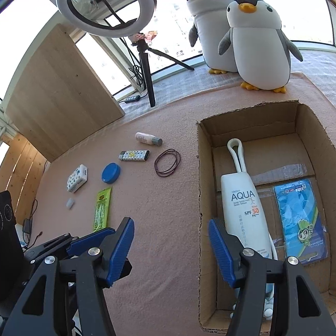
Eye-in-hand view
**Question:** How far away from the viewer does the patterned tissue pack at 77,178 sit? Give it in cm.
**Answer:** Around 38.5 cm

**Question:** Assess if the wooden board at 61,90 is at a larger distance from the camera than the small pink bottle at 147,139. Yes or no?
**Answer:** Yes

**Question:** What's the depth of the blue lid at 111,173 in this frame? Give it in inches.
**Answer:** Around 13.5 in

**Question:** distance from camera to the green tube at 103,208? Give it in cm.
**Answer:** Around 30.3 cm

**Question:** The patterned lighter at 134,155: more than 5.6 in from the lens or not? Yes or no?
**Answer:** Yes

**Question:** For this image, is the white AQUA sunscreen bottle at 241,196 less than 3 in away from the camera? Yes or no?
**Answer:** No

